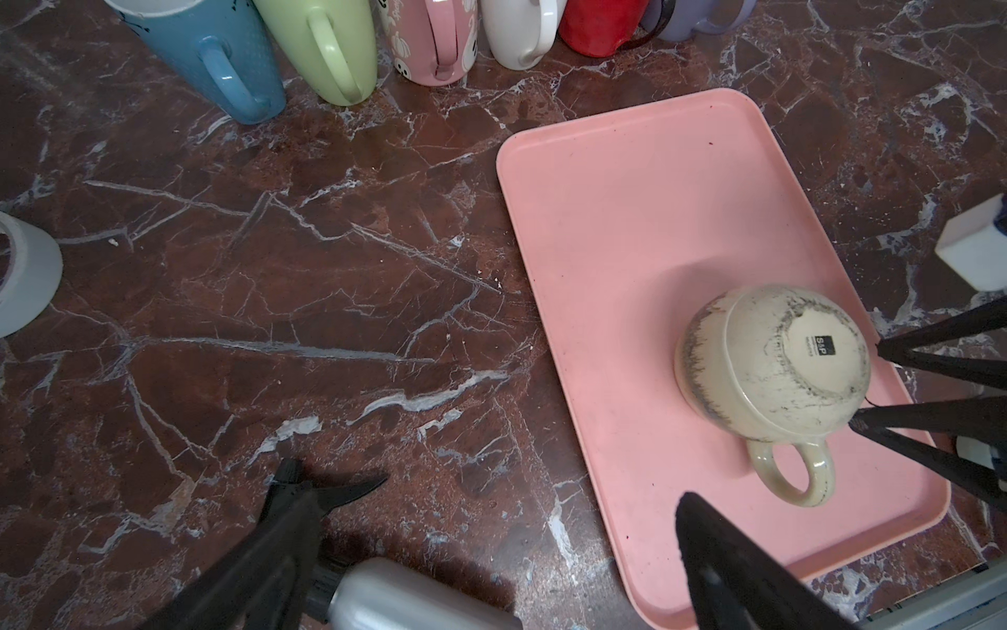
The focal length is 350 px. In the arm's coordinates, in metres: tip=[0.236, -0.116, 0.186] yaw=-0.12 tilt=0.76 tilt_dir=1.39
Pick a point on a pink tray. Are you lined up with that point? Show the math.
Pink tray: pixel (659, 206)
Where the gripper would land if lowered vertically: (484, 460)
Gap right in the picture ≈ 0.159 m
Gap up in the picture ≈ 0.202 m
Picture right, in the arm's axes = (cos(yaw), sin(yaw)) = (cos(-0.12), sin(-0.12)) = (0.993, -0.120)
Picture up, in the arm's axes = (-sin(yaw), cos(yaw)) = (0.120, 0.993)
Move = gap right × picture right + gap up × picture up = 0.159 × (0.993, -0.120) + 0.202 × (0.120, 0.993) = (0.182, 0.182) m
Target = tip + move = (0.236, -0.116) + (0.182, 0.182) = (0.418, 0.066) m
Distance to move = √(0.182² + 0.182²) = 0.257 m
Lined up (within 0.02 m)? 0.257 ≥ 0.02, so no
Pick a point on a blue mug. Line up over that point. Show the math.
Blue mug: pixel (207, 38)
Where the gripper would land if lowered vertically: (484, 460)
Gap right in the picture ≈ -0.191 m
Gap up in the picture ≈ 0.259 m
Picture right, in the arm's axes = (cos(yaw), sin(yaw)) = (cos(-0.12), sin(-0.12)) = (0.993, -0.120)
Picture up, in the arm's axes = (-sin(yaw), cos(yaw)) = (0.120, 0.993)
Move = gap right × picture right + gap up × picture up = -0.191 × (0.993, -0.120) + 0.259 × (0.120, 0.993) = (-0.159, 0.280) m
Target = tip + move = (0.236, -0.116) + (-0.159, 0.280) = (0.077, 0.164) m
Distance to move = √((-0.159)² + 0.280²) = 0.322 m
Already lined up (within 0.02 m)? 0.322 ≥ 0.02, so no
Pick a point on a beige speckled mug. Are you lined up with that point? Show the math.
Beige speckled mug: pixel (771, 350)
Where the gripper would land if lowered vertically: (484, 460)
Gap right in the picture ≈ 0.166 m
Gap up in the picture ≈ 0.060 m
Picture right, in the arm's axes = (cos(yaw), sin(yaw)) = (cos(-0.12), sin(-0.12)) = (0.993, -0.120)
Picture up, in the arm's axes = (-sin(yaw), cos(yaw)) = (0.120, 0.993)
Move = gap right × picture right + gap up × picture up = 0.166 × (0.993, -0.120) + 0.060 × (0.120, 0.993) = (0.172, 0.040) m
Target = tip + move = (0.236, -0.116) + (0.172, 0.040) = (0.408, -0.076) m
Distance to move = √(0.172² + 0.040²) = 0.177 m
Lined up (within 0.02 m)? 0.177 ≥ 0.02, so no
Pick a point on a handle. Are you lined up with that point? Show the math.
Handle: pixel (816, 455)
Where the gripper would land if lowered vertically: (484, 460)
Gap right in the picture ≈ 0.202 m
Gap up in the picture ≈ 0.004 m
Picture right, in the arm's axes = (cos(yaw), sin(yaw)) = (cos(-0.12), sin(-0.12)) = (0.993, -0.120)
Picture up, in the arm's axes = (-sin(yaw), cos(yaw)) = (0.120, 0.993)
Move = gap right × picture right + gap up × picture up = 0.202 × (0.993, -0.120) + 0.004 × (0.120, 0.993) = (0.201, -0.020) m
Target = tip + move = (0.236, -0.116) + (0.201, -0.020) = (0.437, -0.136) m
Distance to move = √(0.201² + (-0.020)²) = 0.202 m
Lined up (within 0.02 m)? 0.202 ≥ 0.02, so no
